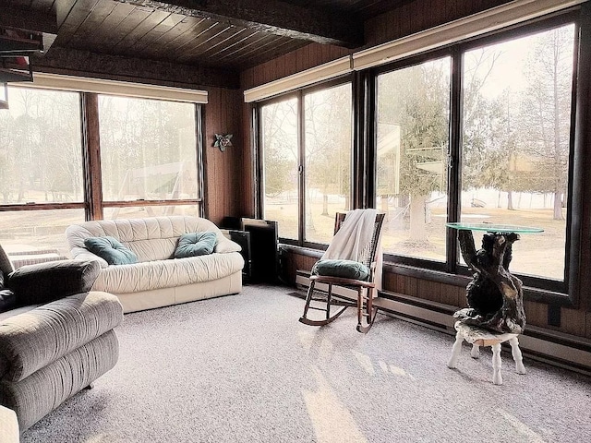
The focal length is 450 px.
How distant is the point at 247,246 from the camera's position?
16.6ft

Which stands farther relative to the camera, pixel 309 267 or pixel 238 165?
pixel 238 165

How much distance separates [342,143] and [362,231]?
111 cm

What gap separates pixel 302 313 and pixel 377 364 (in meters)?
1.22

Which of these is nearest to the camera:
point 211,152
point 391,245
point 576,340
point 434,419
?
point 434,419

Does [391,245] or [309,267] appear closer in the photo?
[391,245]

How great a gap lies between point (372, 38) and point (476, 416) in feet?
10.1

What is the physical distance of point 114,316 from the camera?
2.44 m

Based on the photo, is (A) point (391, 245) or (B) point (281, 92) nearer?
(A) point (391, 245)

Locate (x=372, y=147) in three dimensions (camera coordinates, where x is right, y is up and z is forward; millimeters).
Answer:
(689, 664, 3998)

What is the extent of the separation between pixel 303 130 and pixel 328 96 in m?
0.50

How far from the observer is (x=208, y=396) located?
237 cm

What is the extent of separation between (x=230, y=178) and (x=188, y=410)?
3.88m

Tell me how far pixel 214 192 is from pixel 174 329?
2509mm

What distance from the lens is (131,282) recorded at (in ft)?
12.7

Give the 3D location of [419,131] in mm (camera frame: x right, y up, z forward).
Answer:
(1001, 725, 3604)

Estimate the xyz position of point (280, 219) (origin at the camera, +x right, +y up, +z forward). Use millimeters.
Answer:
(-181, 27, 5328)

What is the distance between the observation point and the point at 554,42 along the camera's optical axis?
2.77 meters

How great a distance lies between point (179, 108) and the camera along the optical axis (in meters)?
5.41

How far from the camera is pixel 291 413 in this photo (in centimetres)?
217

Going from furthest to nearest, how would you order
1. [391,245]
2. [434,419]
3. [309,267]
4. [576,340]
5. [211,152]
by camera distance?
[211,152] > [309,267] > [391,245] > [576,340] > [434,419]

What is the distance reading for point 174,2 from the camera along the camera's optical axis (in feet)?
9.80

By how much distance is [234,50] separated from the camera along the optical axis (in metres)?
4.81
